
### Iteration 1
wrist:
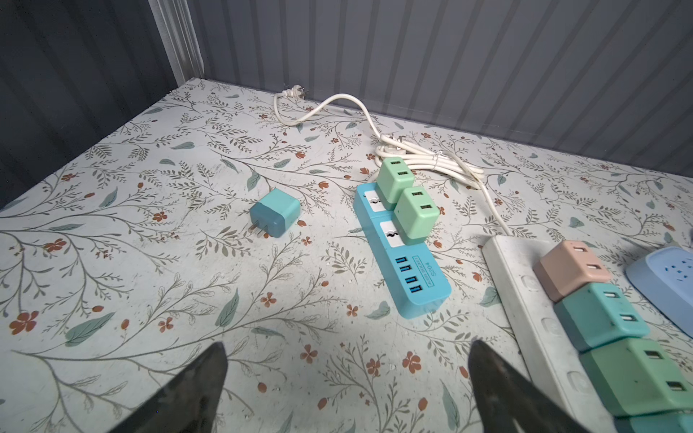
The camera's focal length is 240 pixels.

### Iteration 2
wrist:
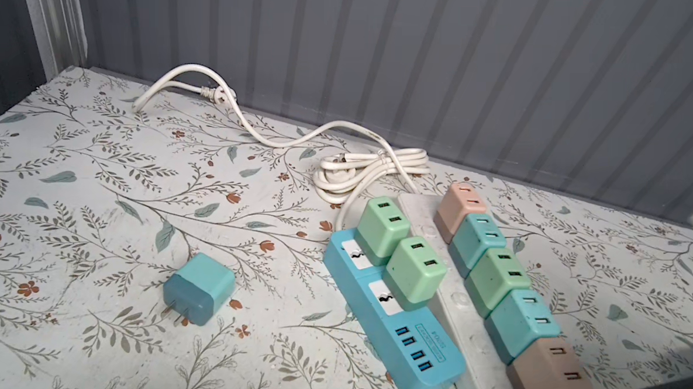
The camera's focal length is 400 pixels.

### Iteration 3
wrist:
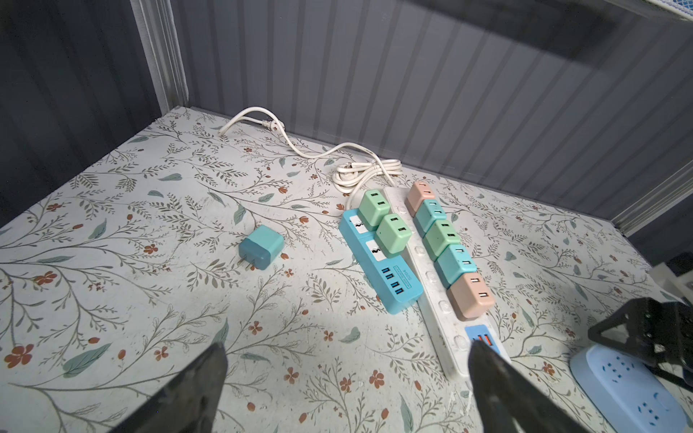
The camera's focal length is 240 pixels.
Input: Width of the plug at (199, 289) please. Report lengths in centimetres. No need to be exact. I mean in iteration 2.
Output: 5 cm
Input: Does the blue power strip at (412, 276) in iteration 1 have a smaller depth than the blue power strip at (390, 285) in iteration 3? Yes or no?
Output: yes
